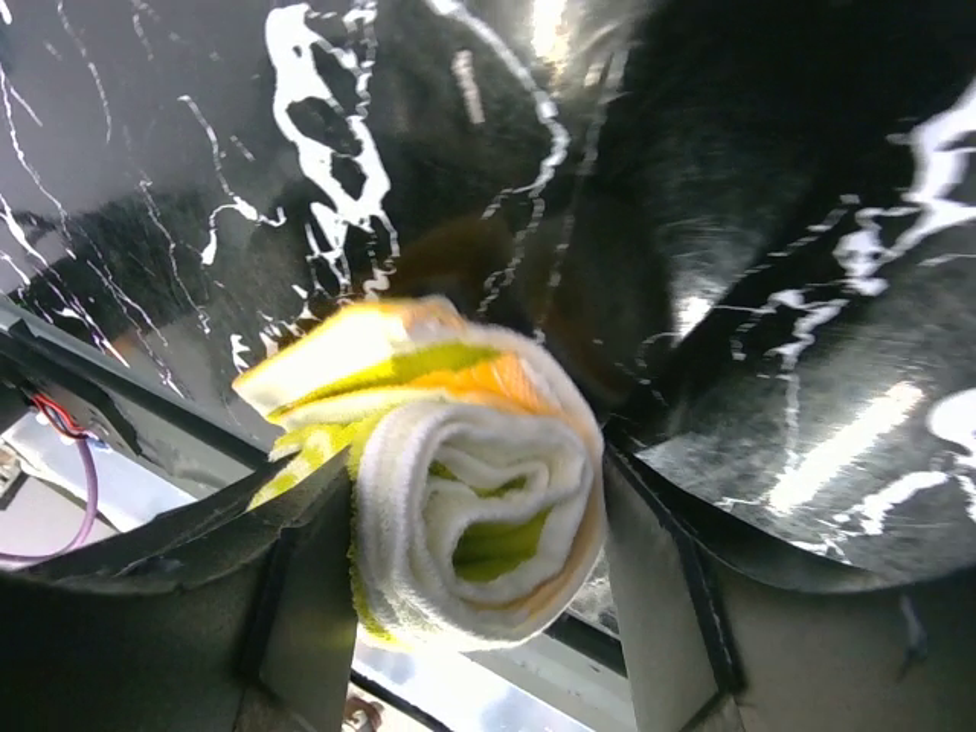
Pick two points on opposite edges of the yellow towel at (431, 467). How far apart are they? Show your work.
Physical span: about 5.5 cm
Edge pixels: (354, 536), (553, 361)
Apparent span = sqrt((553 - 354)^2 + (536 - 361)^2) = 265 px
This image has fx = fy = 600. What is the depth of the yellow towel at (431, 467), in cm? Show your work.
Depth = focal length * physical span / apparent span = 600 * 5.5 / 265 = 12.5 cm
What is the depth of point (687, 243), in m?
0.10
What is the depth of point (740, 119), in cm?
7.9
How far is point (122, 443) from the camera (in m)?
0.37
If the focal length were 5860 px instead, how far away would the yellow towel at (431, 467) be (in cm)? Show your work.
Depth = focal length * physical span / apparent span = 5860 * 5.5 / 265 = 121.6 cm
